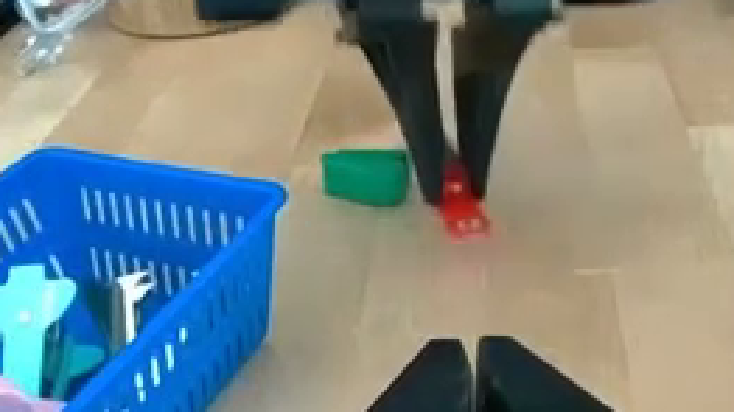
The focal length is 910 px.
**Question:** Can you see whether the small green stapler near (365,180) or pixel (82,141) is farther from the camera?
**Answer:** pixel (82,141)

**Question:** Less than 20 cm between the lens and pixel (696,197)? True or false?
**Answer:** false

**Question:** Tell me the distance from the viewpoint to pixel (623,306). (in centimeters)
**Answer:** 33 cm

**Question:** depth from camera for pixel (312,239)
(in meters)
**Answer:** 0.39 m

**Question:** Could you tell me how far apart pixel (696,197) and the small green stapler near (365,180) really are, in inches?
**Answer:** 6 in

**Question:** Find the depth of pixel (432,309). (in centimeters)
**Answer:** 34 cm

